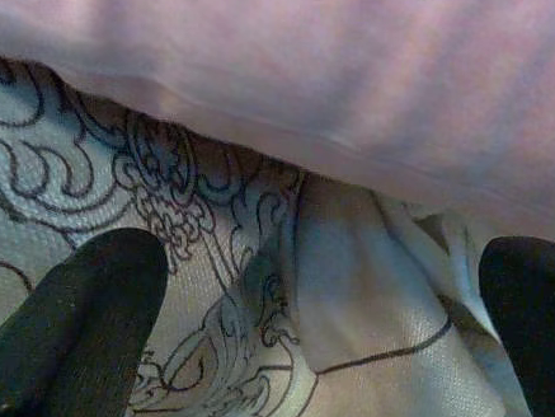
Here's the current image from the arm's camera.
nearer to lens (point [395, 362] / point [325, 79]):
Point [325, 79].
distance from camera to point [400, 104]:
91 mm.
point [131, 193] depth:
138 mm.
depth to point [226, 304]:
186 mm.
